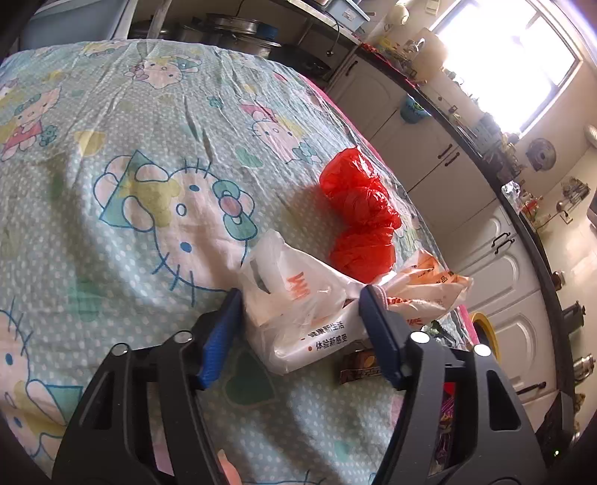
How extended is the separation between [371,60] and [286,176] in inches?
53.60

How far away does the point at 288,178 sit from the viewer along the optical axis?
202mm

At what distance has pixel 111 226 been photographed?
98 millimetres

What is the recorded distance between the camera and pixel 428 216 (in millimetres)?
1364

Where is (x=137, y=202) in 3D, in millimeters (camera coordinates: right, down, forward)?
(-99, -22, 115)

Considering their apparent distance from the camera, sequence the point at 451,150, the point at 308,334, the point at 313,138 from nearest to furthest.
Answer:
the point at 308,334 < the point at 313,138 < the point at 451,150

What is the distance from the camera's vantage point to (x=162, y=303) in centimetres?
9.7

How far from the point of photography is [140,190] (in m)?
0.120

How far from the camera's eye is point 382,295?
0.336 feet

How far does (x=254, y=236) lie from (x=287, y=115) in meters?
0.204

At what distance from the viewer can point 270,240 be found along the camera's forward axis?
0.402 feet

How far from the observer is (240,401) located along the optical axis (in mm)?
90

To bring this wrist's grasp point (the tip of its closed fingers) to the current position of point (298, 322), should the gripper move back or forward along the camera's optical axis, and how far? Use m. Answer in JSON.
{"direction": "back", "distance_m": 0.030}

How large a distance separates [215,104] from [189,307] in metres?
0.215

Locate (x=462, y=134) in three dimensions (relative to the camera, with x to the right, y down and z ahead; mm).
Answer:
(1012, -632, 1047)

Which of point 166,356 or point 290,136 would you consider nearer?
point 166,356

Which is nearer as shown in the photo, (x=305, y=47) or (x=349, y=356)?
(x=349, y=356)

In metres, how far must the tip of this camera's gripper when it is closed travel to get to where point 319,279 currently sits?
0.025

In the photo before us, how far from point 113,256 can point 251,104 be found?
0.237m

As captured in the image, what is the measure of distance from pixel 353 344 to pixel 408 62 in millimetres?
1878

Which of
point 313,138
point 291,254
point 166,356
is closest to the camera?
point 166,356

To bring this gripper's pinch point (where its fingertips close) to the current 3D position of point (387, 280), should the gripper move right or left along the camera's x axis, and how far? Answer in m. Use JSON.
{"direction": "right", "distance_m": 0.061}

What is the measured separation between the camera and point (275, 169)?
199 mm

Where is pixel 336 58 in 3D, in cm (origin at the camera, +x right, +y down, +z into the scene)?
(23.5, -111.2, 109.4)

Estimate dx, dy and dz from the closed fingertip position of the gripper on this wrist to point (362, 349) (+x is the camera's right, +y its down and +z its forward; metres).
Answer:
(0.043, 0.041, 0.007)

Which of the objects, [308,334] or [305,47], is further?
[305,47]

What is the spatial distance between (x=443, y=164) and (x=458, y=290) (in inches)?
53.34
